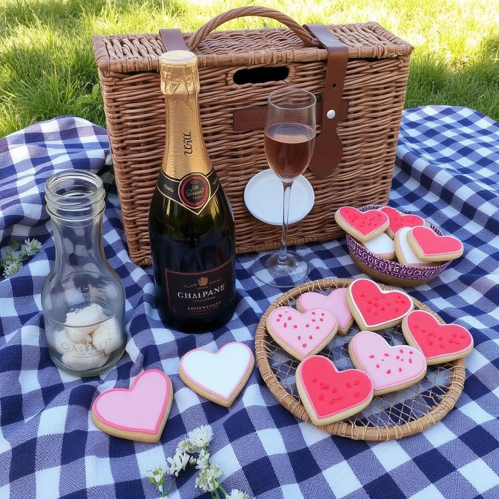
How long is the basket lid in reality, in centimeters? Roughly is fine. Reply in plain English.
38 cm or so.

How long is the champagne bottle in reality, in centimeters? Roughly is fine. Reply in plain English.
32 cm or so.

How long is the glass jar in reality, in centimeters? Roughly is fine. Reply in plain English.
23 cm or so.

